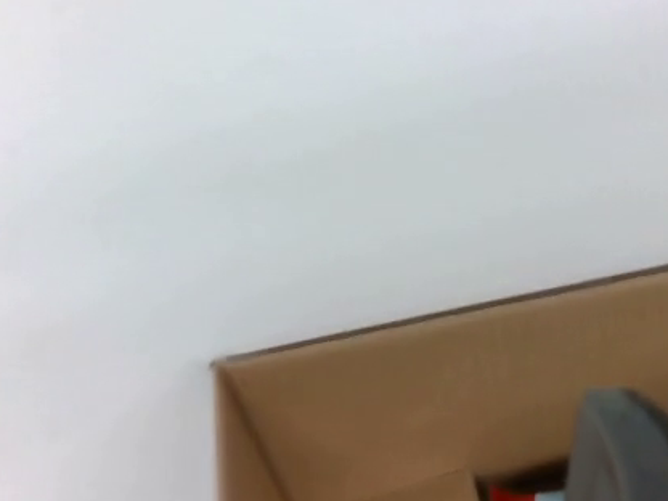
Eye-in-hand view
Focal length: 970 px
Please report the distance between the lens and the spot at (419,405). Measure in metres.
The spot at (419,405) sits about 0.46 metres away.
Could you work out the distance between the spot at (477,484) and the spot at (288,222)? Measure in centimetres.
Estimated: 21 centimetres.
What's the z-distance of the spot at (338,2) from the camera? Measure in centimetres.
I'd estimate 32 centimetres.
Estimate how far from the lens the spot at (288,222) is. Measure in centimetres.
Roughly 39 centimetres from the viewpoint.
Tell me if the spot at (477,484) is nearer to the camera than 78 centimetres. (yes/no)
yes
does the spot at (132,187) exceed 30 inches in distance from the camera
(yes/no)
no
